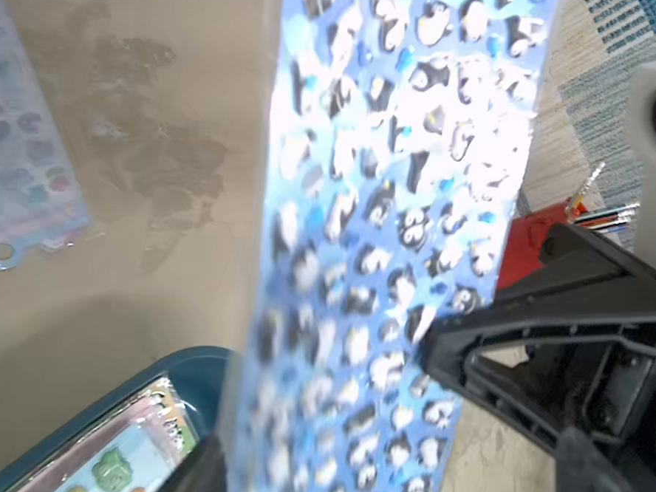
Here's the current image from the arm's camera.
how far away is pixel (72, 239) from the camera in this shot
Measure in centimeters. 32.2 cm
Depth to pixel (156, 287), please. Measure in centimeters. 34.8 cm
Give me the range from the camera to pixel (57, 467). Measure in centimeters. 26.8 cm
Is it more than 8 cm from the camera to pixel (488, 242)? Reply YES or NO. YES
